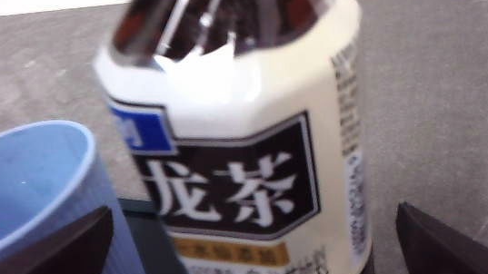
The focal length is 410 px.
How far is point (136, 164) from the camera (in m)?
0.09
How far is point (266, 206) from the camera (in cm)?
8.3
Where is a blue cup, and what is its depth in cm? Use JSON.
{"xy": [32, 179], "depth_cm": 20.2}
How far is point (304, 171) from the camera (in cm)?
8.2
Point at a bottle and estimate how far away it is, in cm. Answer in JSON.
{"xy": [225, 68], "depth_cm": 7.2}
